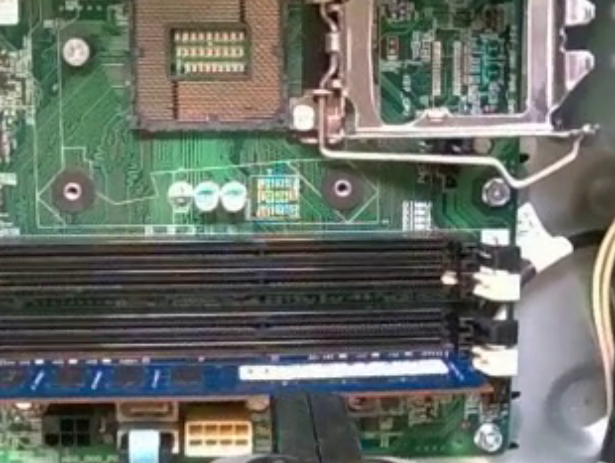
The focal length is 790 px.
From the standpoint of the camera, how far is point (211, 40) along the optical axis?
21.0 centimetres

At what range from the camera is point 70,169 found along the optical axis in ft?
0.697

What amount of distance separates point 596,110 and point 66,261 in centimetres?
14.3

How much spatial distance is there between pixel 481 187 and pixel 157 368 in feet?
0.336

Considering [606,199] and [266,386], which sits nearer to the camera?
[266,386]

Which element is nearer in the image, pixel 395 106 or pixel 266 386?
pixel 266 386

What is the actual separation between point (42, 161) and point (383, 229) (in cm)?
9.7

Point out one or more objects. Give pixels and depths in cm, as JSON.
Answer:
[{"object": "ram", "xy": [213, 374], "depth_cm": 20.3}, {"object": "open CPU socket", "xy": [207, 50], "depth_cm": 21.1}, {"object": "green motherboard", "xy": [94, 114], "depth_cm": 21.1}]

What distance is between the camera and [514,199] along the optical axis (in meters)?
0.226

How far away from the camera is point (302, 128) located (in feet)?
0.708

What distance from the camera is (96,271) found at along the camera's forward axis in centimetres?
21.2

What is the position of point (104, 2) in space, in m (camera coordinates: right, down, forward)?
(-0.055, -0.062, 0.207)

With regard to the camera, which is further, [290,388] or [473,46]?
[473,46]

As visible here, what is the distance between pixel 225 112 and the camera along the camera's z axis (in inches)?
8.37

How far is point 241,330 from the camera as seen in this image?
218 millimetres

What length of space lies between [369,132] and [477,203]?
0.130 ft

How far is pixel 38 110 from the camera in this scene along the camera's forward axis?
0.209m

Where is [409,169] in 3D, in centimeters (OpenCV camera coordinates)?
(2.8, -1.7, 22.2)
